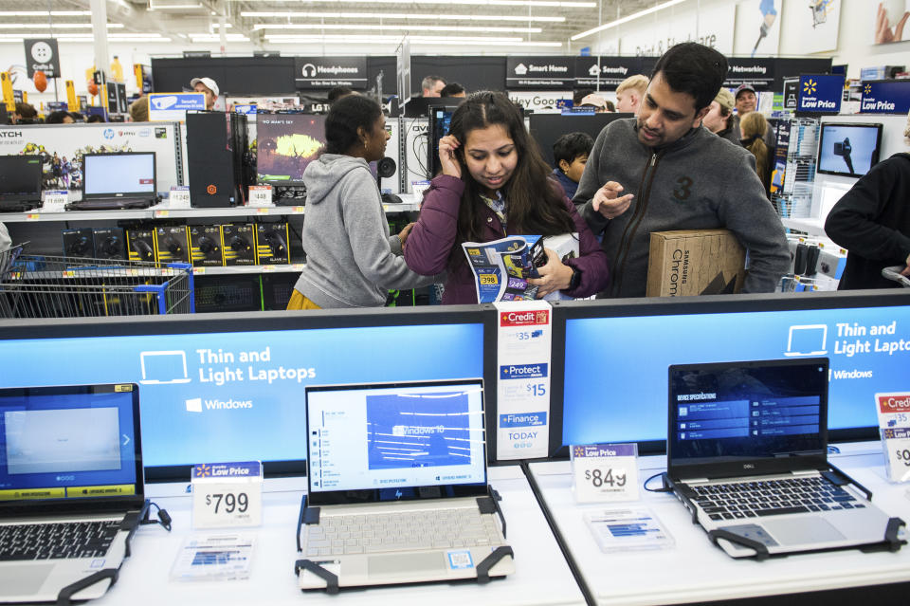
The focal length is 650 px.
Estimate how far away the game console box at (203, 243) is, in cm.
425.0
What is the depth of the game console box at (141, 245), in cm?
422.7
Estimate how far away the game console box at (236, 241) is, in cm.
427.3
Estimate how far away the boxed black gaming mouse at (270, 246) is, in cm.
430.9
